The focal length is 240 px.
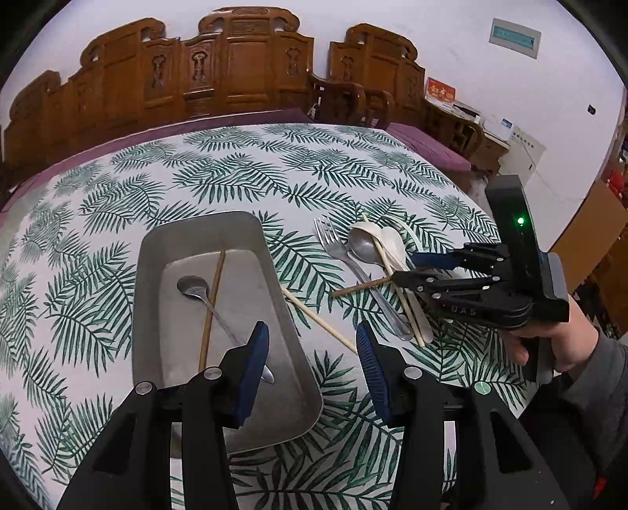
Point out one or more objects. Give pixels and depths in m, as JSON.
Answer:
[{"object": "metal spoon", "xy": [192, 286], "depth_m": 0.224}, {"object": "pale chopstick", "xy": [318, 320], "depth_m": 0.226}, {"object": "grey metal tray", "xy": [157, 314], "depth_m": 0.197}, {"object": "dark chopstick", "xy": [214, 298], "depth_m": 0.223}]

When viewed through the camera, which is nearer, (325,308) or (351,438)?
(351,438)

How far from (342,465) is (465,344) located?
187 mm

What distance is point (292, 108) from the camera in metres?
1.089

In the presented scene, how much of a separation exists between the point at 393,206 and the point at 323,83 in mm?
896

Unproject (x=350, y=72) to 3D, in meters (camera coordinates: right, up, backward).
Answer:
(0.212, 1.123, -1.050)

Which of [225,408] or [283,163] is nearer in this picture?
[225,408]

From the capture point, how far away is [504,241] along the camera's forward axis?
130 mm

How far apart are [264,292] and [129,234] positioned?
220 mm

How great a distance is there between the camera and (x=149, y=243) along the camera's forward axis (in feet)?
0.649

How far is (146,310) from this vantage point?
17.1 centimetres

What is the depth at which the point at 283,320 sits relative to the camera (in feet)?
0.688

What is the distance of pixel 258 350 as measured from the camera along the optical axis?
0.101 meters

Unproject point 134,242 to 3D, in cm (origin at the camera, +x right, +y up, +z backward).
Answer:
(-23.8, 3.2, -25.5)

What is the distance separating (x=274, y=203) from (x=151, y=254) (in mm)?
191

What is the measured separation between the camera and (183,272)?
0.237 metres

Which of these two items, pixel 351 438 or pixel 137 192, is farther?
pixel 137 192

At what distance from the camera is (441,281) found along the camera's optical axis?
0.643ft
